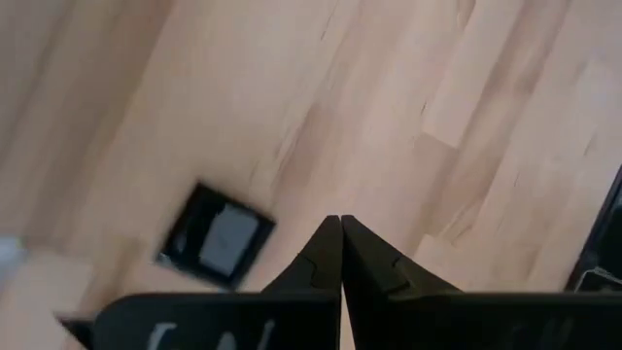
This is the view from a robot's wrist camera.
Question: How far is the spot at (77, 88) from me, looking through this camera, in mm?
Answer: 185 mm

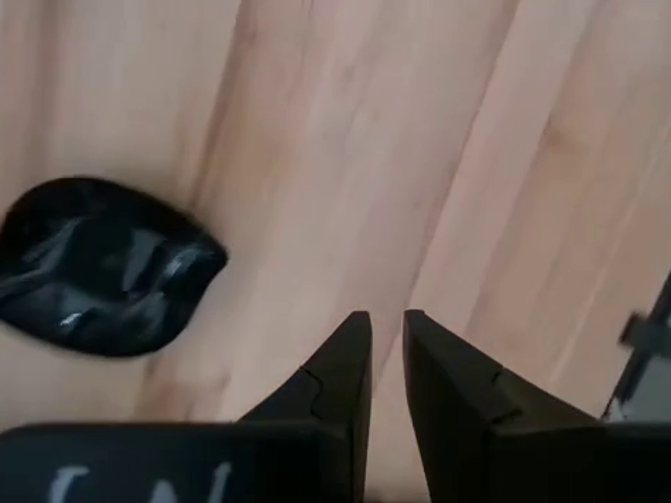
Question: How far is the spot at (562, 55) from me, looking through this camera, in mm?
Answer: 259 mm

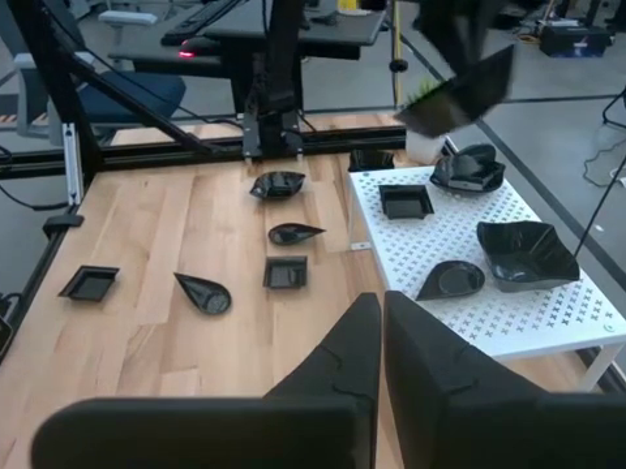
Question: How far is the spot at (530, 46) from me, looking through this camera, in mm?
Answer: 4071 mm

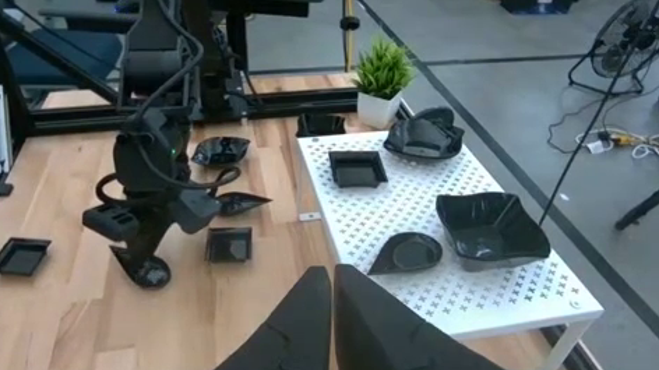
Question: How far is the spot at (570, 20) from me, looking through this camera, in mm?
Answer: 4232 mm

